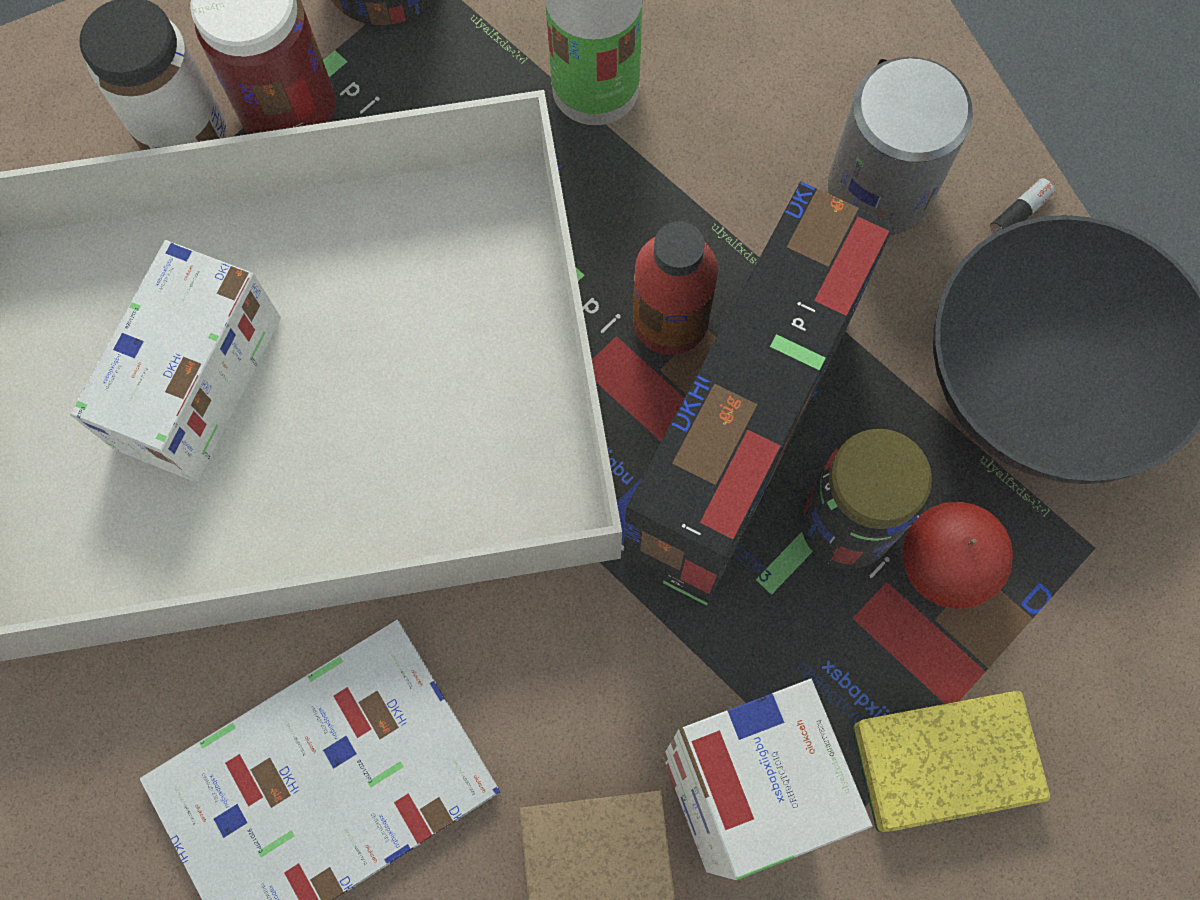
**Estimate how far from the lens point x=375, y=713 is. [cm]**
81.0 centimeters

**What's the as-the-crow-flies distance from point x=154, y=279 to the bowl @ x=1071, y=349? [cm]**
59.8 centimeters

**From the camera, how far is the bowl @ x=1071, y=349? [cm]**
88.5 centimeters

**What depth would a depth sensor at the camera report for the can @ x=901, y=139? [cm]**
81.2 centimeters

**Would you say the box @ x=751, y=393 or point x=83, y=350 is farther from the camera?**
Point x=83, y=350

